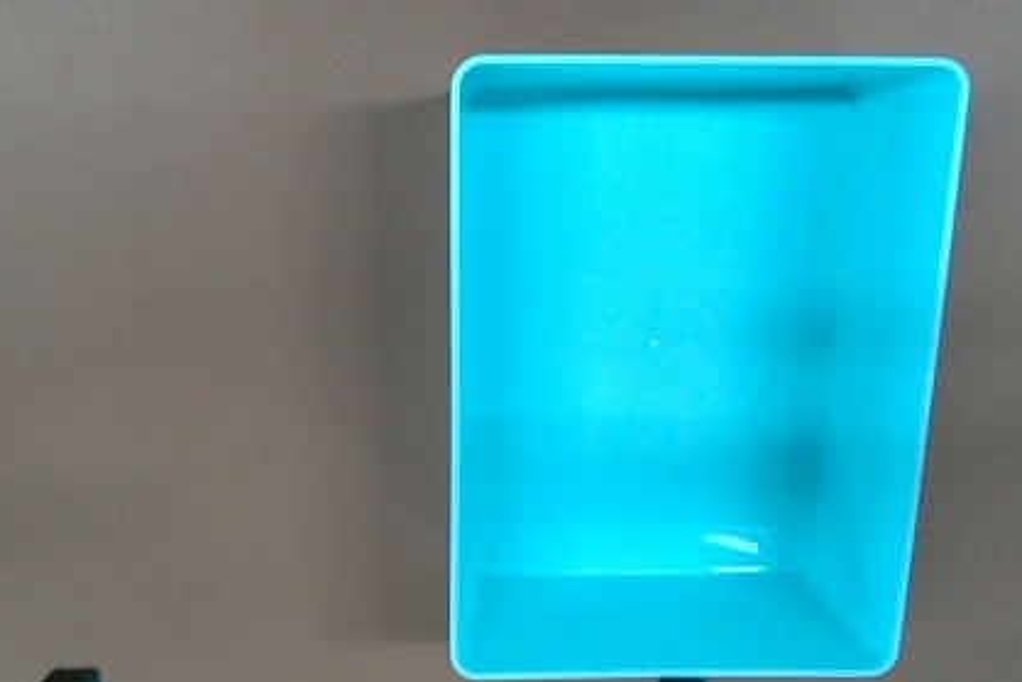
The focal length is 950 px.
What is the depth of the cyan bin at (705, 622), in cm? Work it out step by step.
Actual span ~ 23.6 cm
Edges: (451, 366), (935, 366)
Apparent span = 935 - 451 = 484 px
Distance = focal length * actual span / apparent span = 950 * 23.6 / 484 = 46.3 cm
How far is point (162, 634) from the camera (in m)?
0.550
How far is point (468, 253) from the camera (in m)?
0.498
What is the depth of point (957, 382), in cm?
51.7
